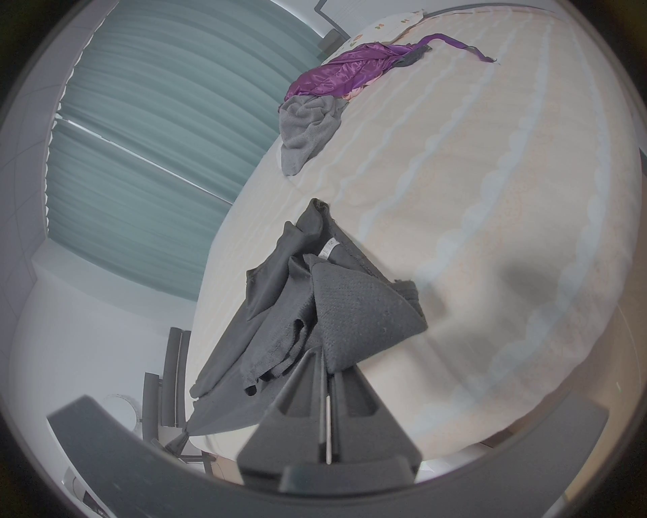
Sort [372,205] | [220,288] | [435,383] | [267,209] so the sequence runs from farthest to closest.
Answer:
[220,288], [267,209], [372,205], [435,383]

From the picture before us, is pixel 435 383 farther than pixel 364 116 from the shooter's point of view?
No

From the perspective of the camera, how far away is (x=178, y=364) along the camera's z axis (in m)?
1.424

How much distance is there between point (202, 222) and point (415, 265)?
199.0 centimetres

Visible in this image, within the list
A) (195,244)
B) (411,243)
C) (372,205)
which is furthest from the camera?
(195,244)

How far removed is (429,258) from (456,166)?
8.6 cm

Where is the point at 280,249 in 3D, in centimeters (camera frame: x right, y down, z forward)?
(-6.1, -1.3, 25.1)

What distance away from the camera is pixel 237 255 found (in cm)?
48.7

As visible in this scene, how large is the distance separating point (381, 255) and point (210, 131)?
1.704 meters

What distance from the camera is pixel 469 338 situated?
0.076 meters

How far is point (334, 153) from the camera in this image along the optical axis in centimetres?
27.6

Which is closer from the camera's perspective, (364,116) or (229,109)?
(364,116)

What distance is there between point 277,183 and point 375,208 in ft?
1.229

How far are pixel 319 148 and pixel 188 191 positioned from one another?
1.649m

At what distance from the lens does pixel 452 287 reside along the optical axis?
0.094 meters

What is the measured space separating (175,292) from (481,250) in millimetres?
2949

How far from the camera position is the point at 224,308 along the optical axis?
16.53 inches

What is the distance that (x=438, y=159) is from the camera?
0.130 m

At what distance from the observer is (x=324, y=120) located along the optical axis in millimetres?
308

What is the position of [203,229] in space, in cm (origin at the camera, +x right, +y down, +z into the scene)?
(-126.2, -30.7, 161.6)

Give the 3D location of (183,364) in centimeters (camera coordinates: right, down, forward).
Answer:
(-158.7, 120.1, 146.0)

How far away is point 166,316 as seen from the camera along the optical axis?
1.810m
